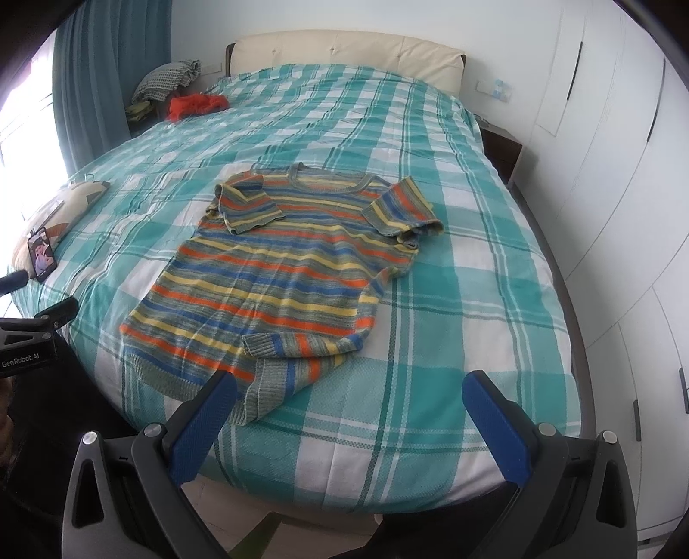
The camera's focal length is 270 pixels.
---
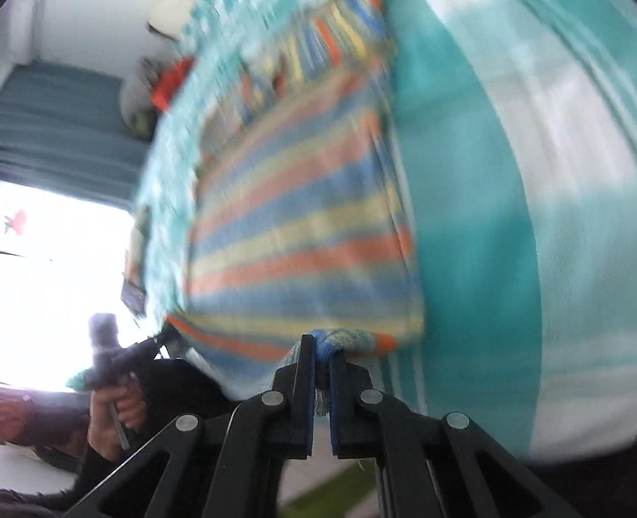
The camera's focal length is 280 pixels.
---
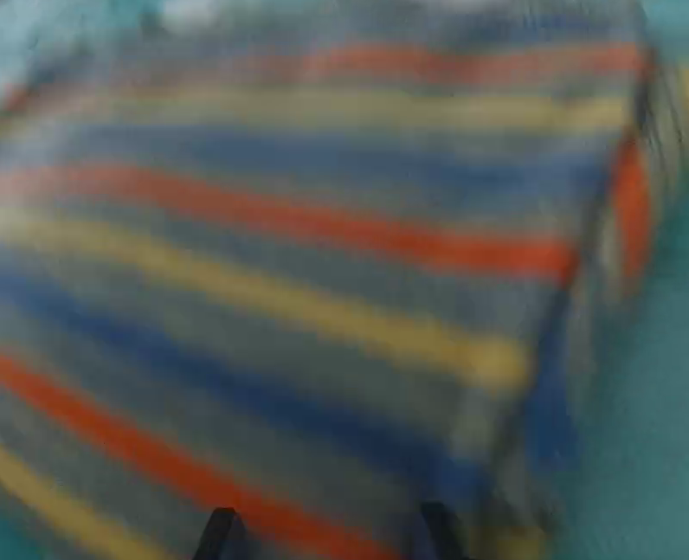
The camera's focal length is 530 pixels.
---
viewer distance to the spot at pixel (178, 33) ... 10.8in
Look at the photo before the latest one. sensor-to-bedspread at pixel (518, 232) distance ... 4.7in
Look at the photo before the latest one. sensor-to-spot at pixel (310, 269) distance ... 8.2in
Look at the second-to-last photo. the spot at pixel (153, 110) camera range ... 73.5in
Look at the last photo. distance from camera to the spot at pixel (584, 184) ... 5.3in
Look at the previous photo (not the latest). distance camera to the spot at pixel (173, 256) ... 18.2in
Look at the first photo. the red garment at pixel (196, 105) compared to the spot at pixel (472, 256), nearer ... the spot at pixel (472, 256)
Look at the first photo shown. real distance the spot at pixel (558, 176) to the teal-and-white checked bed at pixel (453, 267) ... 57.3in
